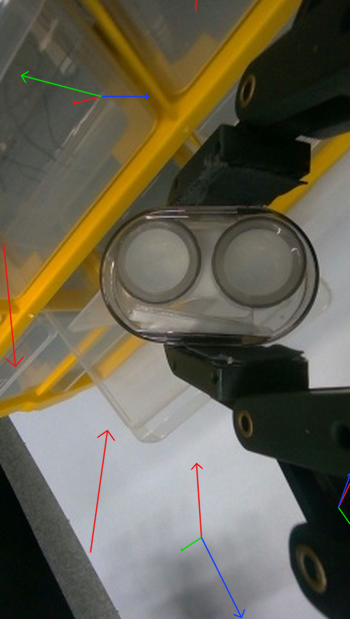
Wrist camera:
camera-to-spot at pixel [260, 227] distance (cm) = 7.9
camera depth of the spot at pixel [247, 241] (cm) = 8.0
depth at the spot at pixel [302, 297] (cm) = 8.0
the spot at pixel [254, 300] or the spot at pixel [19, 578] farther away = spot at pixel [19, 578]
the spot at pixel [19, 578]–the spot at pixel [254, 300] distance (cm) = 144.0
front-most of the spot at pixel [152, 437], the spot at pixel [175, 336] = spot at pixel [175, 336]
